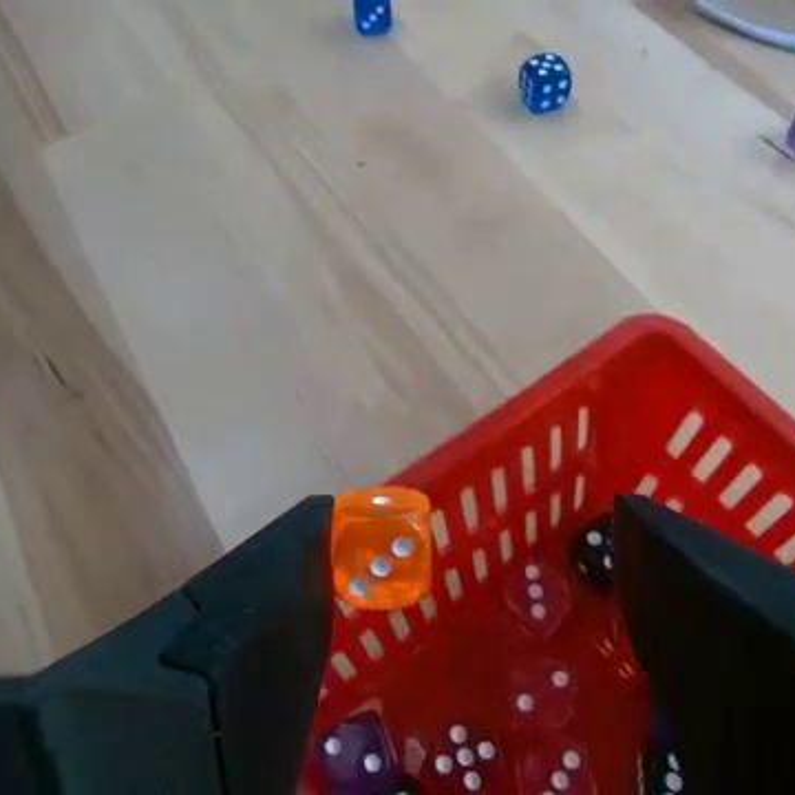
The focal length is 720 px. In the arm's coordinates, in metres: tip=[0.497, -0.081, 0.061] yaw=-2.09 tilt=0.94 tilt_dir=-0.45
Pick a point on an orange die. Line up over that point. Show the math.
Orange die: at (383, 548)
Spot straight below the gripper: (491, 623)
Error right in the image ≈ -0.015 m
Error up in the image ≈ -0.006 m (measured in the arm's xy plane; from this camera angle, the point appears above the landing spot)
Image right, in the arm's axes = (cos(yaw), sin(yaw)) = (cos(-2.09), sin(-2.09)) = (-0.496, -0.868)
Image up, in the arm's axes = (-sin(yaw), cos(yaw)) = (0.868, -0.496)
Move = error right × image right + error up × image up = -0.015 × (-0.496, -0.868) + (-0.006) × (0.868, -0.496) = (0.002, 0.016) m
New position = tip + move = (0.497, -0.081) + (0.002, 0.016) = (0.499, -0.065) m
Length of the move = √(0.002² + 0.016²) = 0.016 m
Lined up before moving (within 0.02 m)? 0.016 < 0.02, so yes
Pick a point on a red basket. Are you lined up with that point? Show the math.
Red basket: at (734, 478)
Spot straight below the gripper: (491, 623)
Error right in the image ≈ 0.048 m
Error up in the image ≈ 0.017 m
Image right, in the arm's axes = (cos(yaw), sin(yaw)) = (cos(-2.09), sin(-2.09)) = (-0.496, -0.868)
Image up, in the arm's axes = (-sin(yaw), cos(yaw)) = (0.868, -0.496)
Move = error right × image right + error up × image up = 0.048 × (-0.496, -0.868) + 0.017 × (0.868, -0.496) = (-0.009, -0.050) m
New position = tip + move = (0.497, -0.081) + (-0.009, -0.050) = (0.488, -0.131) m
Length of the move = √((-0.009)² + (-0.050)²) = 0.051 m
Lined up (within 0.02 m)? 0.051 ≥ 0.02, so no
